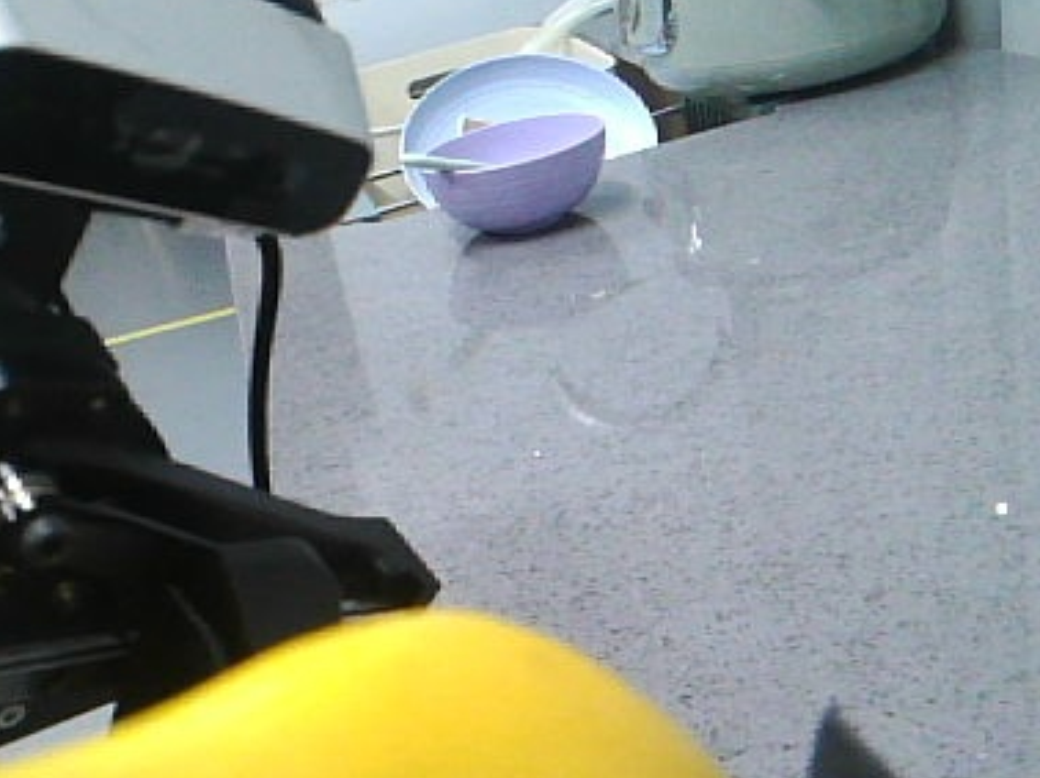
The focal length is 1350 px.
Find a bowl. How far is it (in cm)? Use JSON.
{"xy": [543, 163], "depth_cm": 85.6}
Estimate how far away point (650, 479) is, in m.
0.56
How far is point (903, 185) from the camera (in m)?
0.79
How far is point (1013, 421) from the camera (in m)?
0.53
